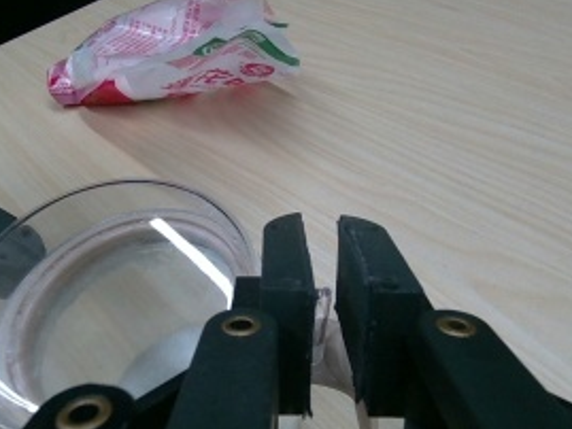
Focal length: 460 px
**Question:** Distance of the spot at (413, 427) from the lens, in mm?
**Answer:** Its depth is about 72 mm.

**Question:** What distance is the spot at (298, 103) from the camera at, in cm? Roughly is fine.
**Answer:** Maybe 34 cm.

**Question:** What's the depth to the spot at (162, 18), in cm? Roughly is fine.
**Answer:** It's roughly 35 cm from the lens.

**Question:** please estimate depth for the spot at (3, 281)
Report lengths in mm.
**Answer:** I'd say 122 mm.

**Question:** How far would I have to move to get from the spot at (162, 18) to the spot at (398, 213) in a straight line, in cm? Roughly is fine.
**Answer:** Around 23 cm.

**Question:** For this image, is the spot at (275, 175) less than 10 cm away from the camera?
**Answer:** no

